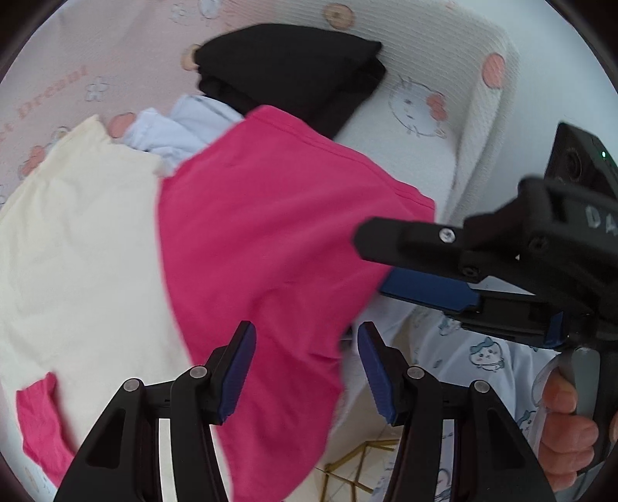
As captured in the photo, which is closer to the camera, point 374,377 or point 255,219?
point 374,377

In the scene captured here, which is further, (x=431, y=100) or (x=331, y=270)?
(x=431, y=100)

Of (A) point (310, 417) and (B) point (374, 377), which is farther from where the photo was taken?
(A) point (310, 417)

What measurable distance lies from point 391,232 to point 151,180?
0.259 metres

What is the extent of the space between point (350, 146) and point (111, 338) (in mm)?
360

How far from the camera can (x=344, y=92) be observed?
27.8 centimetres

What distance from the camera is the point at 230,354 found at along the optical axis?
8.1 centimetres

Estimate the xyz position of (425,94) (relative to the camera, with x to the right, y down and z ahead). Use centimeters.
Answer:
(21.0, -29.5, 30.7)

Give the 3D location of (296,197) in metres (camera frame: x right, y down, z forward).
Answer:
(-0.008, -0.050, 0.184)

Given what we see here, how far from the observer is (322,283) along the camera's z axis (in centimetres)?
16.5

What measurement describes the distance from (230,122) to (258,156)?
0.286 ft

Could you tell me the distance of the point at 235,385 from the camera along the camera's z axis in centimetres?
7.6

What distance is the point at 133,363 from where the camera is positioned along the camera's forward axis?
0.160 meters

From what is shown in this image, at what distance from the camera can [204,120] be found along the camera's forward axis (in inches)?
9.46

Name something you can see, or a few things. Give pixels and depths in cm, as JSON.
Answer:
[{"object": "crumpled pale blue garment", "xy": [181, 124], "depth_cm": 24.8}, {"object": "folded black garment", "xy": [293, 73], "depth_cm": 21.9}]

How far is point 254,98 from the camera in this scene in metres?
0.227

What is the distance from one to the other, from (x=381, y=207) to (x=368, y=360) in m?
0.126

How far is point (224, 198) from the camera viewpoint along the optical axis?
18.9cm
